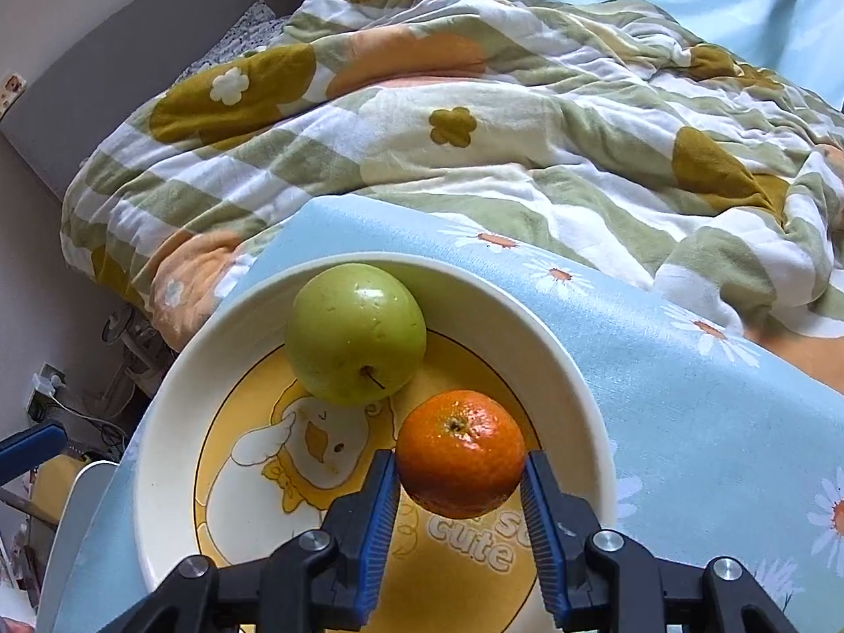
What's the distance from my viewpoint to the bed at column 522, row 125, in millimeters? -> About 471 millimeters
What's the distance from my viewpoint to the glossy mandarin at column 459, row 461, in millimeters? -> About 102 millimeters
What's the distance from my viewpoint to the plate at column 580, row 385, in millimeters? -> About 133 millimeters
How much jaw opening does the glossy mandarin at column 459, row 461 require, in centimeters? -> About 3.7 centimeters
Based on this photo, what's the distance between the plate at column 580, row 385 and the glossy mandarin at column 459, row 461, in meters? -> About 0.054 meters
